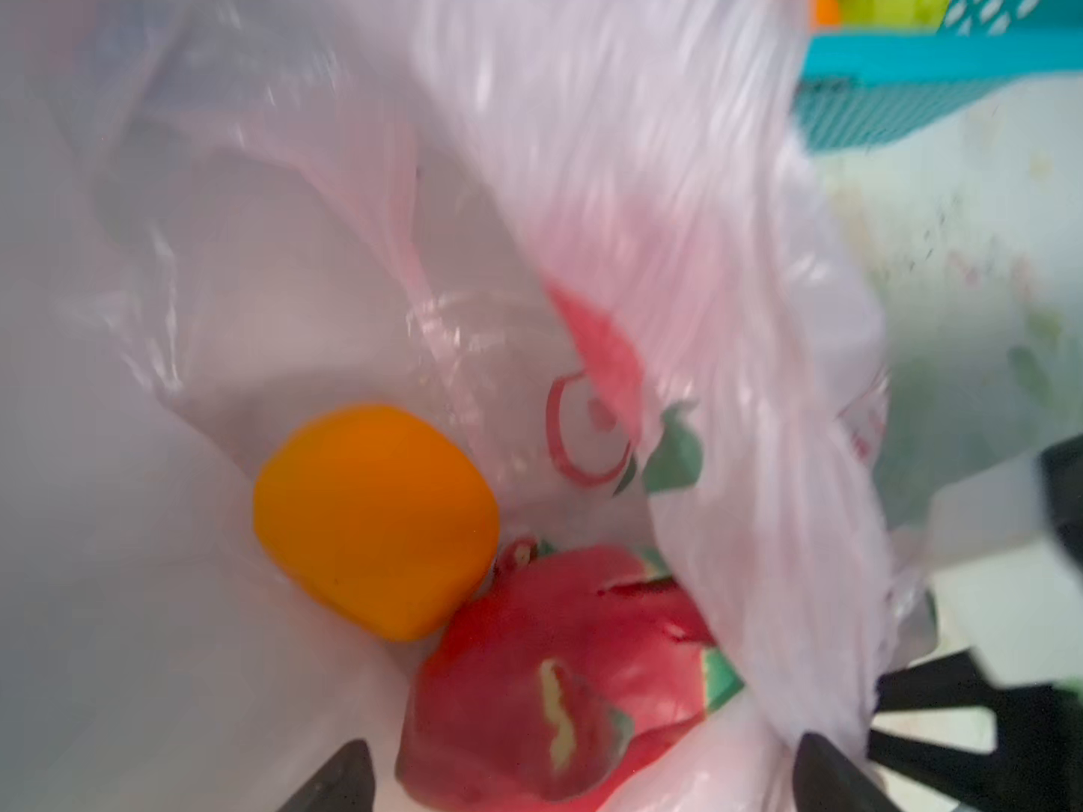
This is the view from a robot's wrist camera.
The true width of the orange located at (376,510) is 68 millimeters.
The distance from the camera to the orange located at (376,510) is 141 millimeters.
